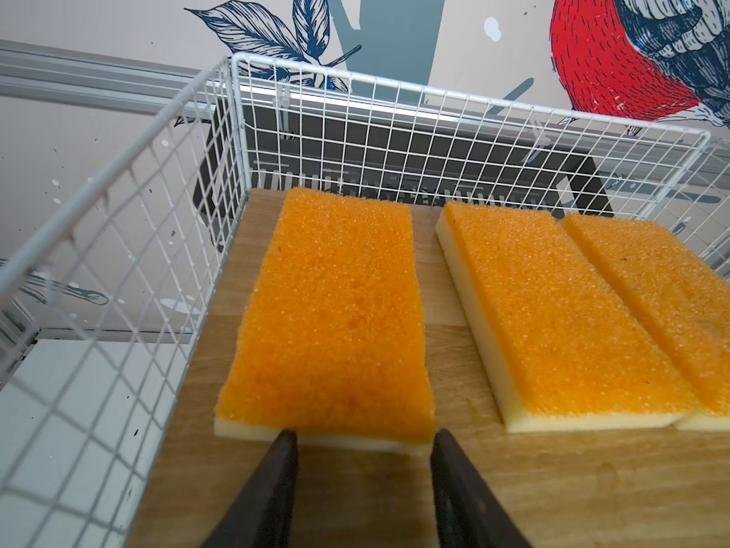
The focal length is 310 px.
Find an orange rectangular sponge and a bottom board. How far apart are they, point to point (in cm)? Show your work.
Orange rectangular sponge: at (326, 375), depth ≈ 9.8 cm
Bottom board: at (628, 487), depth ≈ 10.9 cm
Gap in the image plane ≈ 11.3 cm
Depth gap = 10.9 - 9.8 = 1.1 cm
Straight-line distance = √(gap in the image plane² + depth gap²) = √(11.3² + 1.1²) = 11.4 cm
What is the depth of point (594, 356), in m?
0.121
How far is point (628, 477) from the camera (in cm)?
11.1
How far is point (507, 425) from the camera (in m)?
0.116
